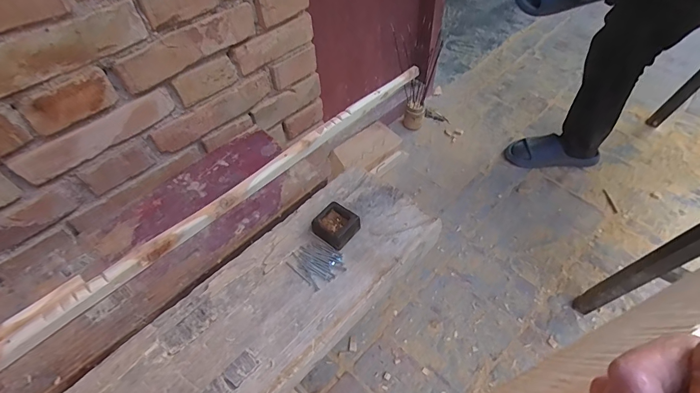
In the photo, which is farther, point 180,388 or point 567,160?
point 567,160

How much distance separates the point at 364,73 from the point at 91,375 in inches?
41.98

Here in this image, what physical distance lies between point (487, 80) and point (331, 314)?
146.5 centimetres

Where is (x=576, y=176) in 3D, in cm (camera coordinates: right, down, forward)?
(72.3, -6.4, 121.6)

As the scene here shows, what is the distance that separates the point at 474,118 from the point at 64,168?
4.147 feet

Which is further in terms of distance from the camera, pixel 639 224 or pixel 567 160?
pixel 567 160

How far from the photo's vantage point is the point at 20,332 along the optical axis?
0.43 metres

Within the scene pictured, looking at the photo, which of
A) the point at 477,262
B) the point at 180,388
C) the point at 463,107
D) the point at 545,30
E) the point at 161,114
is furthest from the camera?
the point at 545,30

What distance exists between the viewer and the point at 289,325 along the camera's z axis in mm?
425

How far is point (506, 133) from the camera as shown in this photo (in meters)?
1.36

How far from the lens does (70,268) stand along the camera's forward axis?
508mm

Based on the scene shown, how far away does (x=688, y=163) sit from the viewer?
1275mm

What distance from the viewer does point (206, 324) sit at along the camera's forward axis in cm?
43.6

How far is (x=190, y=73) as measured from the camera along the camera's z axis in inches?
24.85

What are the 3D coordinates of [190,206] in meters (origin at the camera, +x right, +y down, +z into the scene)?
(-0.235, 0.015, 0.561)

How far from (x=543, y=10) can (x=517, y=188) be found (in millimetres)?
506

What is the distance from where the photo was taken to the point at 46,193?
568 millimetres

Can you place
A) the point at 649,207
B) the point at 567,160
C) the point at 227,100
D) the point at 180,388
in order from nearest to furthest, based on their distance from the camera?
the point at 180,388 < the point at 227,100 < the point at 649,207 < the point at 567,160

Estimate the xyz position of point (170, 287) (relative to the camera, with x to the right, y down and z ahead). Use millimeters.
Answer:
(-226, 115, 482)

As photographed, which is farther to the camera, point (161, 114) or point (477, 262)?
point (477, 262)

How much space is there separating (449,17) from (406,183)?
123.0 cm

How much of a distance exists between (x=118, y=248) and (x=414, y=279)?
0.69 metres

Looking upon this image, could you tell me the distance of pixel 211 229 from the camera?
535mm
